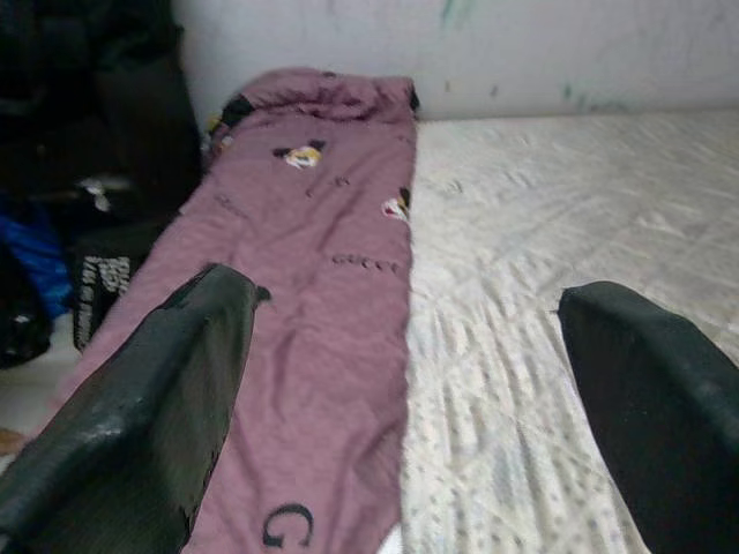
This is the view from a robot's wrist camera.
viewer distance to point x=301, y=244	29.3 in
distance from camera to point x=542, y=478	17.2 in
camera range to point x=422, y=233	30.9 in
camera range to point x=492, y=134	44.0 in
measured depth of point x=485, y=511	16.3 in
